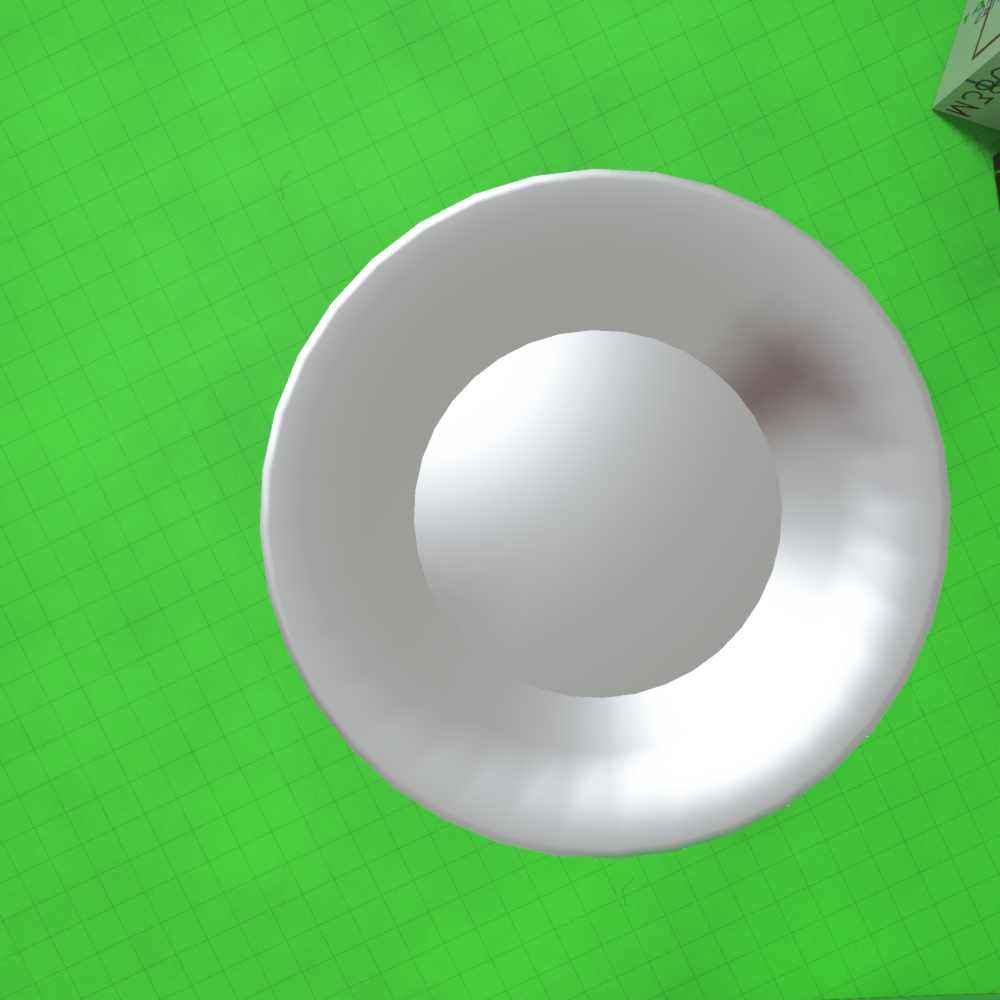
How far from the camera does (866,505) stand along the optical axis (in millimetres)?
258

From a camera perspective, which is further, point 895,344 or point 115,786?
point 115,786

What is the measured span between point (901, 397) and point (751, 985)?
20.2 cm

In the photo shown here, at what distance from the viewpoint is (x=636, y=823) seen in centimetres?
25.5

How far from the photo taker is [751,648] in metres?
0.27

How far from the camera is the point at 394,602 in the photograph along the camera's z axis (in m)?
0.26

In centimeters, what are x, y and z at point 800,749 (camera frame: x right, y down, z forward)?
(9.4, 7.8, 25.5)

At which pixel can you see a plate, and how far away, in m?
(605, 513), 0.268 m

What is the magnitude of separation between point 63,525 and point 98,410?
4.0 cm

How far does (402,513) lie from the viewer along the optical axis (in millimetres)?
267

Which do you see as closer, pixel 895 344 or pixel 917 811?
pixel 895 344

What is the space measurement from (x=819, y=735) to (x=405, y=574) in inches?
5.52

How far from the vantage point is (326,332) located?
0.814 ft

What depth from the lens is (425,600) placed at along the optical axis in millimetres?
268

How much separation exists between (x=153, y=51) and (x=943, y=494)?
0.950 feet

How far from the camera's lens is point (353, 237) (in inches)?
10.60

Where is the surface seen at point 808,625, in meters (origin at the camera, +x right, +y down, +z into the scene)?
(0.100, 0.041, 0.263)
